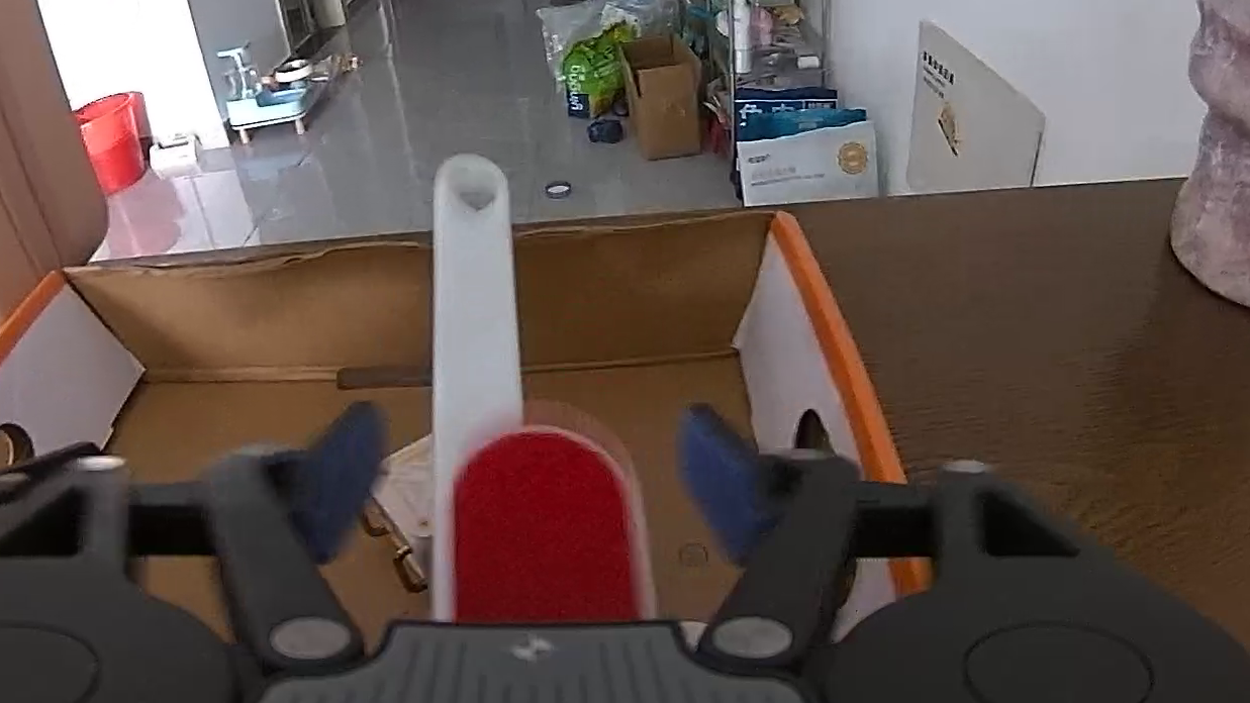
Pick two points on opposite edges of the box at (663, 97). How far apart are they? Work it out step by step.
Actual size ≈ 19.8 cm
Edges: (628, 100), (699, 94)
Size in pixels = √((699 - 628)² + (100 - 94)²) = 71 px
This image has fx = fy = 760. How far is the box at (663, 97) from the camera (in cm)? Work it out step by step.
Distance = focal length × actual size / size in pixels = 760 × 19.8 / 71 = 211.9 cm
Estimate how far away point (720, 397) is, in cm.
29.1
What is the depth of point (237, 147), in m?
2.726
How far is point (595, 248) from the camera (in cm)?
28.8
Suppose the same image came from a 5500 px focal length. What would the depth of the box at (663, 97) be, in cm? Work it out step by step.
Distance = focal length × actual size / size in pixels = 5500 × 19.8 / 71 = 1533.8 cm
